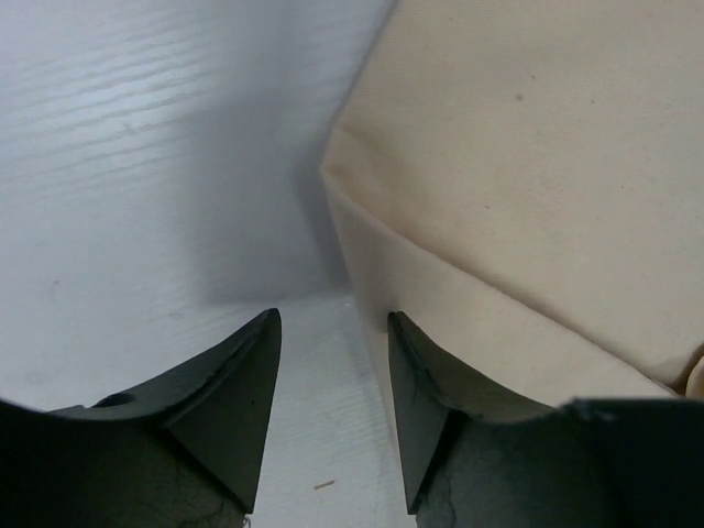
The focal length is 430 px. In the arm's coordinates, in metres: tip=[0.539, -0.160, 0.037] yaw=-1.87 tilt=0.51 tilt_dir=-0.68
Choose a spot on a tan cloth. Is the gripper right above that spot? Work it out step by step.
Tan cloth: pixel (514, 165)
Spot straight below the gripper: (328, 298)
Offset right in the image: about 0.066 m
Offset up in the image: about 0.048 m
Image right, in the arm's axes = (cos(yaw), sin(yaw)) = (cos(-1.87), sin(-1.87)) = (-0.295, -0.956)
Image up, in the arm's axes = (-sin(yaw), cos(yaw)) = (0.956, -0.295)
Move = offset right * image right + offset up * image up = 0.066 * (-0.295, -0.956) + 0.048 * (0.956, -0.295) = (0.026, -0.077) m
Goal = tip + move = (0.539, -0.160) + (0.026, -0.077) = (0.565, -0.237) m
Distance to move = sqrt(0.026^2 + (-0.077)^2) = 0.081 m
Lined up (within 0.02 m)? 0.081 >= 0.02, so no
